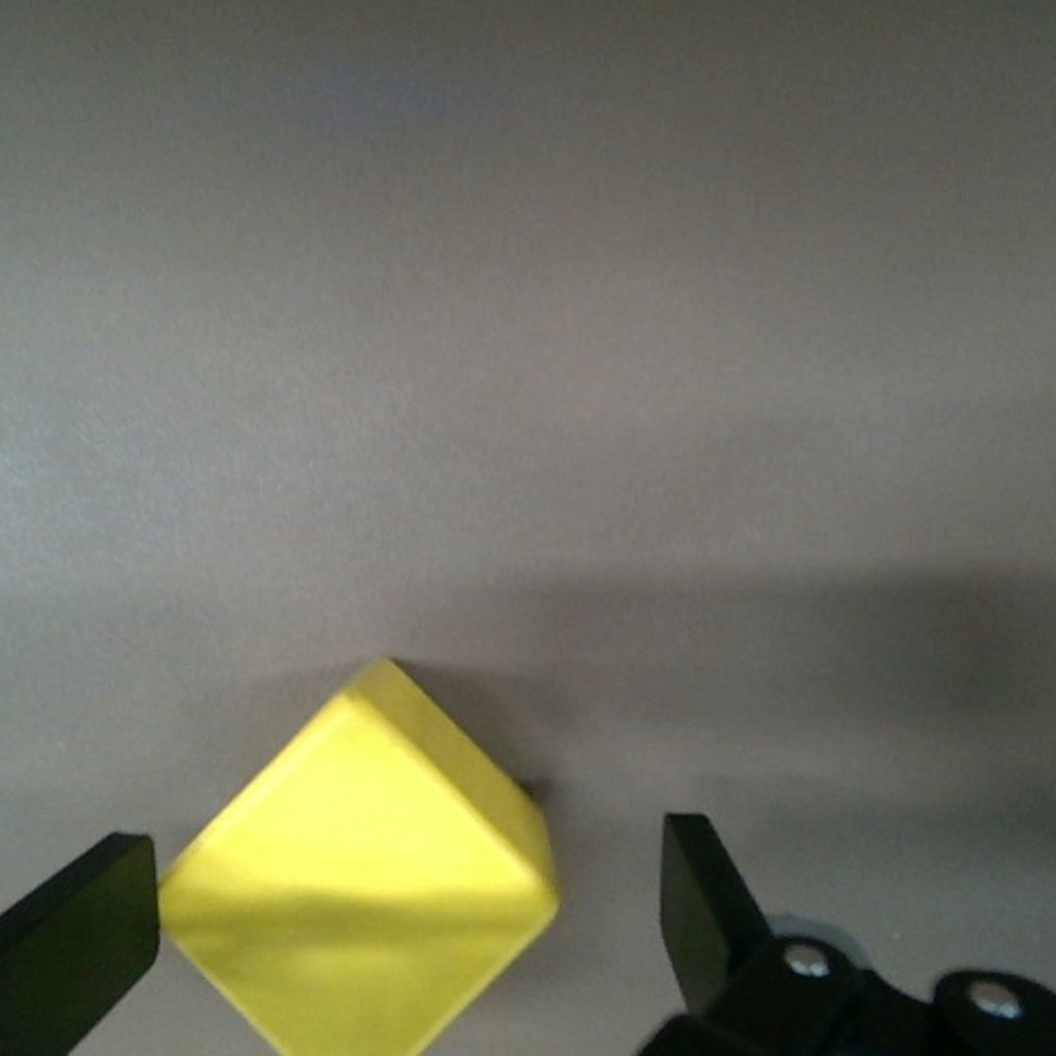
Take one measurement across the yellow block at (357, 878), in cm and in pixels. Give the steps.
Physical size ≈ 4.9 cm
Edges: (258, 779), (475, 996)
Apparent size = √((475 − 258)² + (996 − 779)²) = 307 px
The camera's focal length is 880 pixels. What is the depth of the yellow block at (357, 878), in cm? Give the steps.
Distance from the camera = focal length × physical size ÷ apparent size = 880 × 4.9 ÷ 307 = 14.0 cm
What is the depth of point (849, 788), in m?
0.188
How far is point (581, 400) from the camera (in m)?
0.190
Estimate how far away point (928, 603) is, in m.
0.189
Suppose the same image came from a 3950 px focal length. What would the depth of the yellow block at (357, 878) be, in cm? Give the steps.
Distance from the camera = focal length × physical size ÷ apparent size = 3950 × 4.9 ÷ 307 = 63.0 cm
